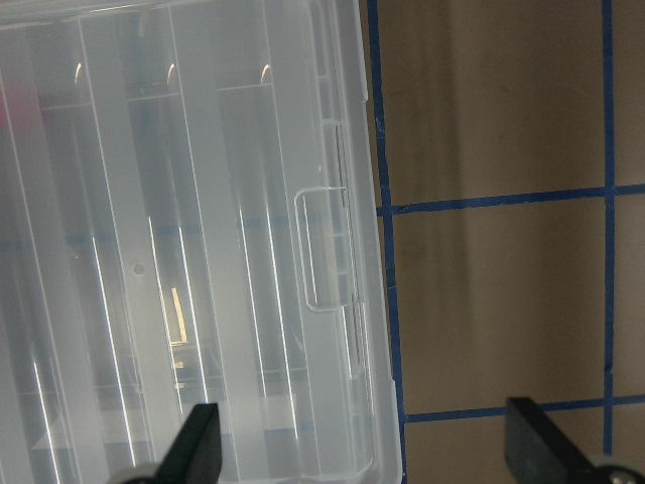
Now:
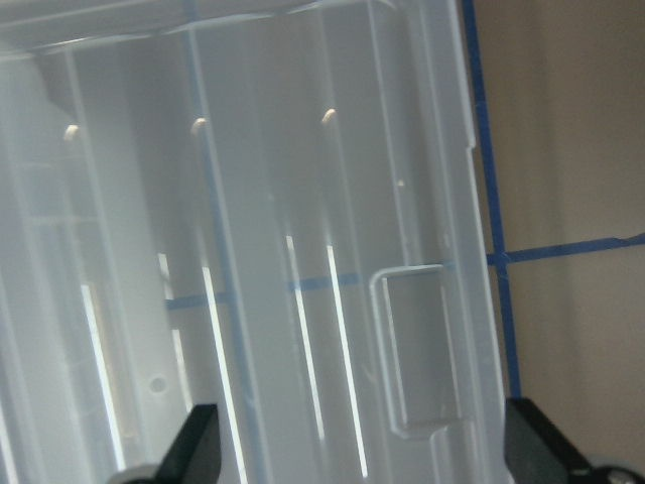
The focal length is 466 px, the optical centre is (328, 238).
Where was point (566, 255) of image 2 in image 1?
out of view
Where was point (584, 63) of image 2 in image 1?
out of view
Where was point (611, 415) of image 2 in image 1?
out of view
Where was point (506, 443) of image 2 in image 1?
on the gripper
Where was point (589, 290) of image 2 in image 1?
out of view
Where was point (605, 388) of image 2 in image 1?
out of view
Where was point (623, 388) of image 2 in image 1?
out of view
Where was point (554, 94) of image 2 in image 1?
out of view
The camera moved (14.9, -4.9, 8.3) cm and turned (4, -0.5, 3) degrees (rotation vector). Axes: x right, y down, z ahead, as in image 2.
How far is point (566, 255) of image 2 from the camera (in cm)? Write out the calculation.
Match in image 1: out of view, so can't triangulate
Depth by eye ≈ 40.9 cm
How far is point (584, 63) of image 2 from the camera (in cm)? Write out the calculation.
Match in image 1: out of view, so can't triangulate
Depth by eye ≈ 39.6 cm
